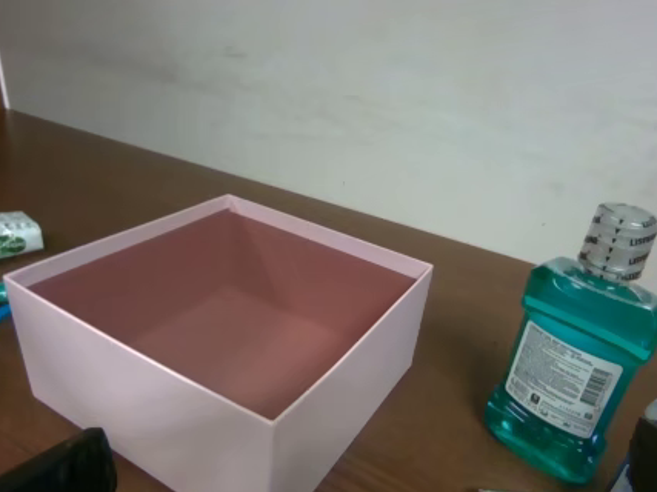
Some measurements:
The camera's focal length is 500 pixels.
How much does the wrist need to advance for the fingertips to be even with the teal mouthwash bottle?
The teal mouthwash bottle is 16.0 centimeters ahead.
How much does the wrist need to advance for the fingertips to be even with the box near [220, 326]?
The box near [220, 326] is 29.0 centimeters ahead.
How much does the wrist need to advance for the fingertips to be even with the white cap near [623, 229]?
The white cap near [623, 229] is 16.3 centimeters ahead.
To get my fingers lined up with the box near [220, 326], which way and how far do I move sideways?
11.4 centimeters to the left, more or less.
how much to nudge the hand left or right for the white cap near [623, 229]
Should be 13.3 centimeters to the right.
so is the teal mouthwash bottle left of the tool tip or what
No.
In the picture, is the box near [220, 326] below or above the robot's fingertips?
In the picture, the box near [220, 326] is above the robot's fingertips.
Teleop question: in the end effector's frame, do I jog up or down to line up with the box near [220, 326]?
Shift down.
